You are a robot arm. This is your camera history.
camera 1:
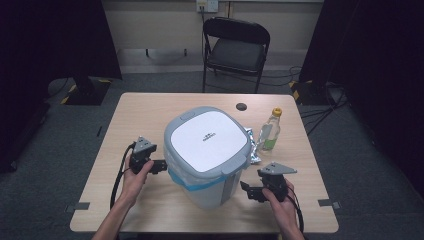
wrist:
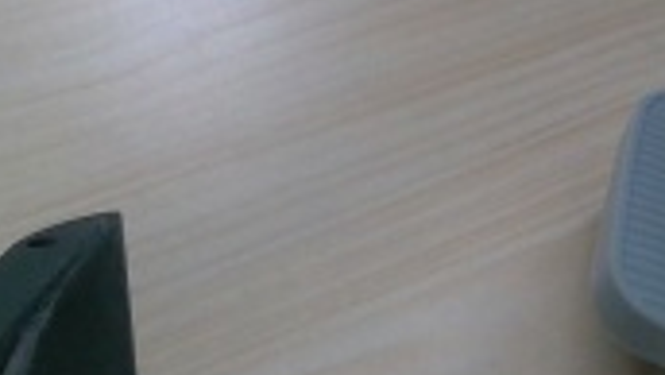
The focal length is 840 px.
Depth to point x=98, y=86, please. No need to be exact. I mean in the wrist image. 223 mm
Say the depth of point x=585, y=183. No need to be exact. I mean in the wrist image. 210 mm
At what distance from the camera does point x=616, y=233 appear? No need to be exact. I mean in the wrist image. 160 mm
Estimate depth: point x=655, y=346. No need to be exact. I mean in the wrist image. 150 mm
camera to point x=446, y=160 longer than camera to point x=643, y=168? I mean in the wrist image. Yes
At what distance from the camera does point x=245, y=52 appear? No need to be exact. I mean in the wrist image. 236 mm
